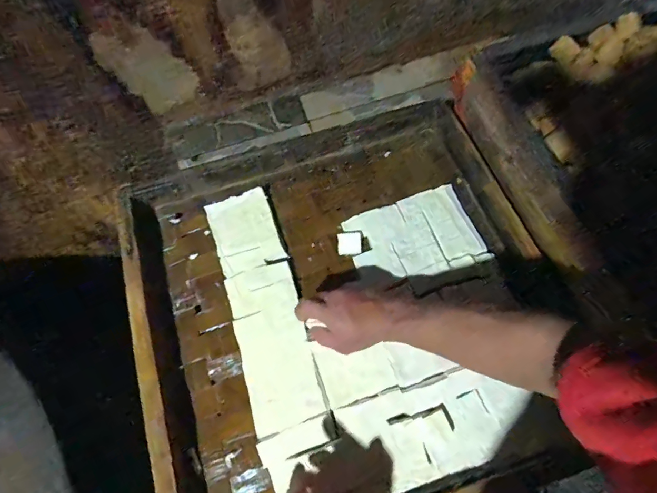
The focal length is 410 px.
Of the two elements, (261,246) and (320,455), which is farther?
(261,246)

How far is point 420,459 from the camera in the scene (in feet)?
1.764

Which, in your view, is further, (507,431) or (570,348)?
(507,431)

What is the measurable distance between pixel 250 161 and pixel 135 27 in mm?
382

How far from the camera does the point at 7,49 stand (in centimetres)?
77.1

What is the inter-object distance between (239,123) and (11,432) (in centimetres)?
71.9

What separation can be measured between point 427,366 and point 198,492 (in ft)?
1.150

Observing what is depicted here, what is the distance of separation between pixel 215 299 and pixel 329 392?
0.781 ft

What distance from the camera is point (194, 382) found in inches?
24.65

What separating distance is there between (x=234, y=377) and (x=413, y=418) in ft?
0.879

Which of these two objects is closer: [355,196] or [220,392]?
[220,392]

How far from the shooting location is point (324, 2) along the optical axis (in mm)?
891

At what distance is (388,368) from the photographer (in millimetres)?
591

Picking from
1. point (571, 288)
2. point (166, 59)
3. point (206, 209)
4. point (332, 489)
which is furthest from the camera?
point (166, 59)

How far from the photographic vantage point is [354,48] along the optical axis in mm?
939

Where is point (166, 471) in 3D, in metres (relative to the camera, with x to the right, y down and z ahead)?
(-0.202, 0.282, 0.533)

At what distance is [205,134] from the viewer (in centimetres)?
95.9

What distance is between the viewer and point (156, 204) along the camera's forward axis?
747 millimetres

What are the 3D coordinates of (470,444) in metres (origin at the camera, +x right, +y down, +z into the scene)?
(0.191, 0.264, 0.545)

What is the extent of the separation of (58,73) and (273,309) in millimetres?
632

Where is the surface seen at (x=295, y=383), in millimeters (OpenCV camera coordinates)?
(-46, 196, 596)

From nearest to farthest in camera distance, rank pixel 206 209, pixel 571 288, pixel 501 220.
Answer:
pixel 571 288
pixel 501 220
pixel 206 209

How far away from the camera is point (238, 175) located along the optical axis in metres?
0.753
